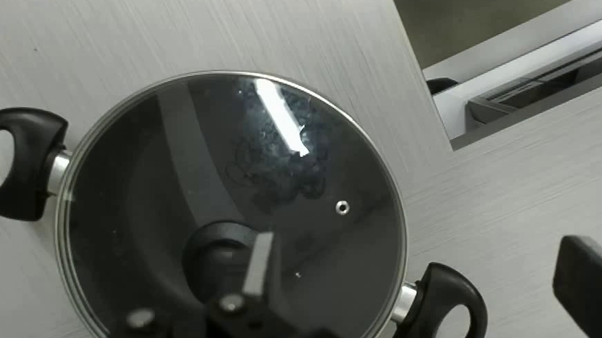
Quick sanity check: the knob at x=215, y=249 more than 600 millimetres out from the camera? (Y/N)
N.
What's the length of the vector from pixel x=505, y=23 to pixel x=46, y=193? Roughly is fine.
About 122 centimetres apart.
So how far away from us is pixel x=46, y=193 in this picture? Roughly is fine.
The camera is 37 centimetres from pixel x=46, y=193.
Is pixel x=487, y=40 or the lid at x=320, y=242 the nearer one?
The lid at x=320, y=242, I think.
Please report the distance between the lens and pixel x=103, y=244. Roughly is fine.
It's roughly 37 centimetres from the lens.
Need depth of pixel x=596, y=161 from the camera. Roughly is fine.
Looks like 44 centimetres.
